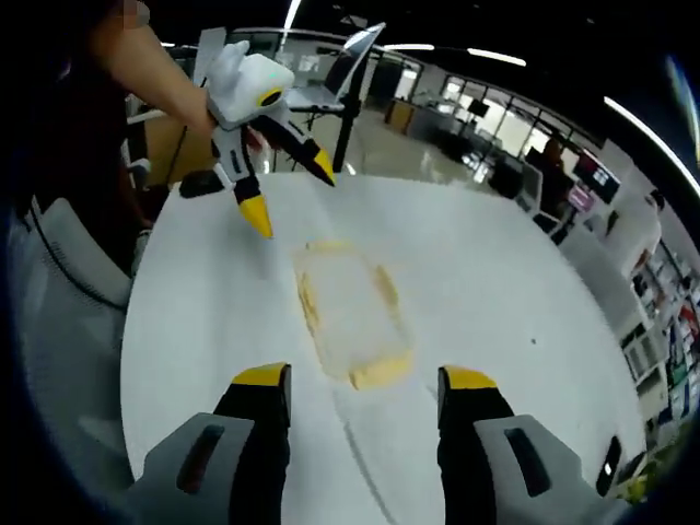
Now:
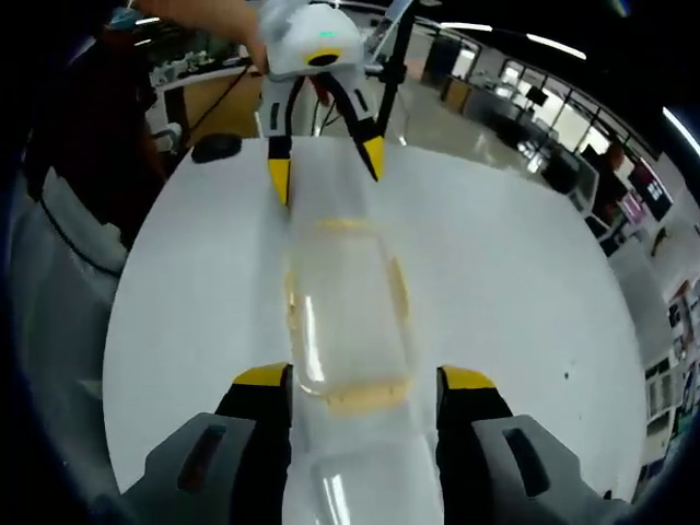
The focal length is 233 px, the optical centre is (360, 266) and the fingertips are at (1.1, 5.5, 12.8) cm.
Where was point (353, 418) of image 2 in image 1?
[371, 393]
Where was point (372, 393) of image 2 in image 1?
[382, 371]
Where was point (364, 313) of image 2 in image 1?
[362, 311]
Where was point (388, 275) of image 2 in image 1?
[375, 280]
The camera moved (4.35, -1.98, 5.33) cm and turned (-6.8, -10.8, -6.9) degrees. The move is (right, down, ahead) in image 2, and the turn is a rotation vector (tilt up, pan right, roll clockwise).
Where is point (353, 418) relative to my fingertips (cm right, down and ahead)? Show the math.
Match in image 1: (371, 393)
Lens distortion: too large to triangulate
Depth by eye ≈ 16.0 cm
Right of the camera ≈ -0.5 cm
Down from the camera ≈ 12.4 cm
From the fingertips = (right, down, depth) − fingertips = (-0.5, 12.4, 16.0) − (1.1, 5.5, 12.8) = (-1.6, 6.9, 3.2) cm
Between the fingers? no
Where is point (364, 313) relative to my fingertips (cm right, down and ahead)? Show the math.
Match in image 1: (362, 311)
Lens distortion: small
Without the rotation = (362, 311) rotated by (6.8, 10.8, 6.9) degrees = (402, 286)
Parallax in x = 402 − 364 = 38 px
Pixels from centre = 402 − 360 = 42 px
Depth = (focal length × move right − pixels from centre × move ahead) / parallax = (233 × 4.35 − 42 × 5.33) / 38 = (1013.55 − 223.86) / 38 = 789.69 / 38 = 20.8 cm
Right of the camera = (x − centre x) × depth / focal length = (364 − 360) × 20.8 / 233 = 0.4 cm
Down from the camera = (y − centre y) × depth / focal length = (313 − 266) × 20.8 / 233 = 4.2 cm
From the fingertips = (right, down, depth) − fingertips = (0.4, 4.2, 20.8) − (1.1, 5.5, 12.8) = (-0.7, -1.3, 8.0) cm
Between the fingers? no
